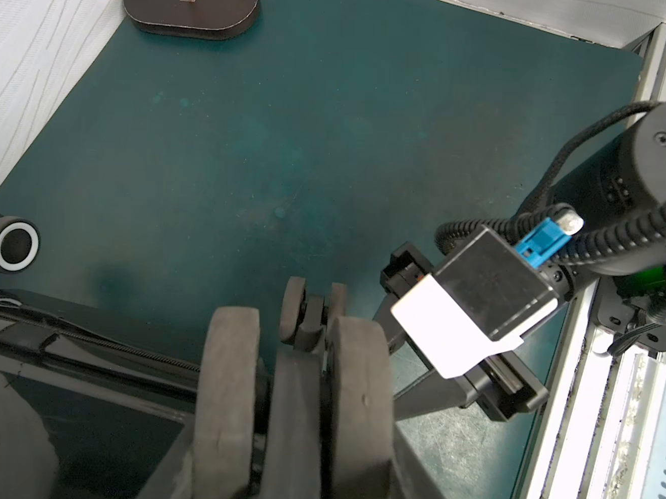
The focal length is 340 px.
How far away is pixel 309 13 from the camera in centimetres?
50.4

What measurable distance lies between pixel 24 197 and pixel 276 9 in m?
0.44

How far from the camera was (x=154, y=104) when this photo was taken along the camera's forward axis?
45.7cm

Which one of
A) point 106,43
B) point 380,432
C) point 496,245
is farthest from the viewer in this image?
point 106,43

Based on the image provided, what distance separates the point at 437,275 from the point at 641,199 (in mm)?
107

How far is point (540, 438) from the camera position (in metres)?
0.37

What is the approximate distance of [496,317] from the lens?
0.12 meters

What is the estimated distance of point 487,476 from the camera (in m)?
0.36

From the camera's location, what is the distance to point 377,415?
7.6 cm

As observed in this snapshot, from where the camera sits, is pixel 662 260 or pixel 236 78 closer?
pixel 662 260

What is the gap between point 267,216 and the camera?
1.384 ft

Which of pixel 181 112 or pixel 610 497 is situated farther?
pixel 181 112

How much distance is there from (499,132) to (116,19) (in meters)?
0.58

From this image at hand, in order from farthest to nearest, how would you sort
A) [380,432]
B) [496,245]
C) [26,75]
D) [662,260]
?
[26,75] → [662,260] → [496,245] → [380,432]

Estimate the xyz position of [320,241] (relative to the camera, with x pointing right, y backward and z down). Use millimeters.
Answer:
(-18, -416, -9)

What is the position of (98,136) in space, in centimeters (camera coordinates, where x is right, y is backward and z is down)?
(-33.4, -44.1, -15.0)

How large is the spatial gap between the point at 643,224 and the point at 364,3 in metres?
0.49

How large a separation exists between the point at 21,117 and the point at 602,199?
0.64 m

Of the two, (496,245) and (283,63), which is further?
(283,63)

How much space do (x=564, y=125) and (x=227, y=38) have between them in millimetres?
467

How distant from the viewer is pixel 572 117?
47.1cm

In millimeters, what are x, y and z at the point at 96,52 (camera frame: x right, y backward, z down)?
(-364, -477, -284)

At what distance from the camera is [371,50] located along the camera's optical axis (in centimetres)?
49.1
